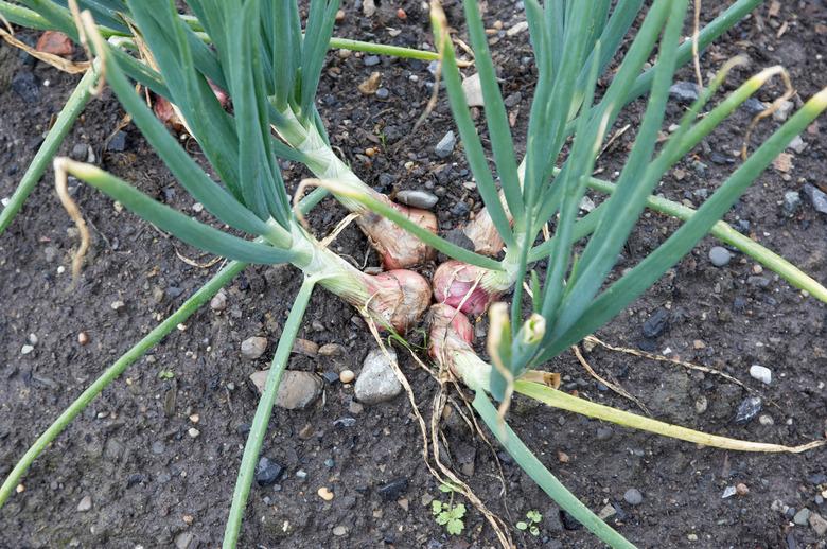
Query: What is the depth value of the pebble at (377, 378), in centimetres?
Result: About 52.9 cm from the camera.
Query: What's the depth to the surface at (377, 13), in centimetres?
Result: The surface at (377, 13) sits about 62.8 cm away.
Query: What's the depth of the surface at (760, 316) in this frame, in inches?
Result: Estimated at 21.6 in.
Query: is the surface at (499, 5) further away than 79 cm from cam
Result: Nope
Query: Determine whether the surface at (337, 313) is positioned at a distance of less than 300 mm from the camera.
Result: Nope
